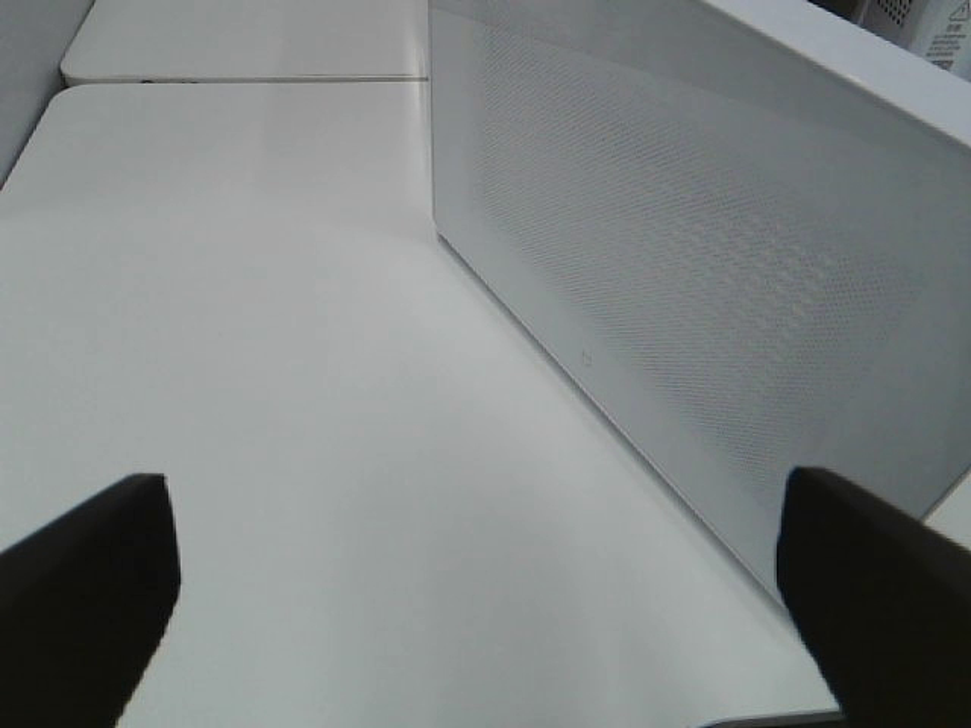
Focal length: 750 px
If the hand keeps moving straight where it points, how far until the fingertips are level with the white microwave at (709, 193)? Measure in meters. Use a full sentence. The fingertips would come level with the white microwave at (709, 193) after a forward move of 0.187 m.
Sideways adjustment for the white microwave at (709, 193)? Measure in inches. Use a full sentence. Measured left/right from the fingertips, the white microwave at (709, 193) sits 3.5 in right.
